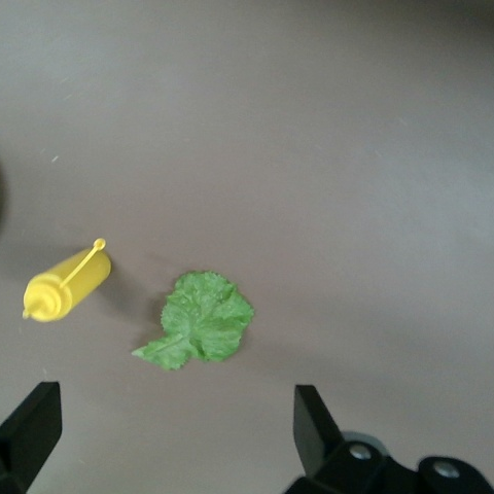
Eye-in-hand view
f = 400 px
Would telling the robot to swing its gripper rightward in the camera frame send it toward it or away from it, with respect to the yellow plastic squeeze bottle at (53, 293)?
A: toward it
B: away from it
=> B
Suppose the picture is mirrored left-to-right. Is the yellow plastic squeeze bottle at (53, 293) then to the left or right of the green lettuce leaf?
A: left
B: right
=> B
